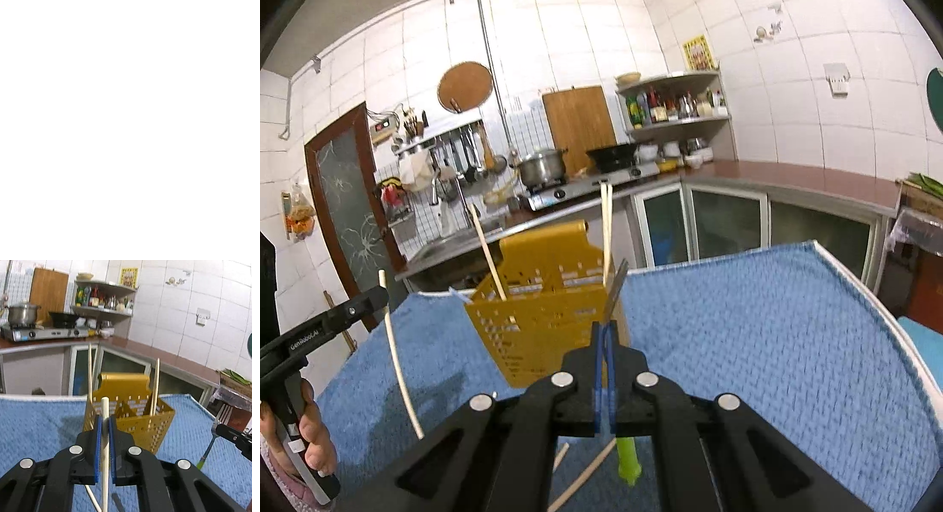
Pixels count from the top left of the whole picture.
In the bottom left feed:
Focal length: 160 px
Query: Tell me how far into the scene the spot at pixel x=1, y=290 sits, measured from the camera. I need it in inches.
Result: Approx. 34.0 inches
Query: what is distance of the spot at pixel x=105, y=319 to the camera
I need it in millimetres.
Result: Approx. 1966 millimetres
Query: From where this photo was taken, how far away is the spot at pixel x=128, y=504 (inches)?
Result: Approx. 8.6 inches
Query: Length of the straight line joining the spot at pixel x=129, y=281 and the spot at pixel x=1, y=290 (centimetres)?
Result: Approx. 148.8 centimetres
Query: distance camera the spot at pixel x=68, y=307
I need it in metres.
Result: Approx. 1.596 metres
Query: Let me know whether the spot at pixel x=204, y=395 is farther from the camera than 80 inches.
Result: No
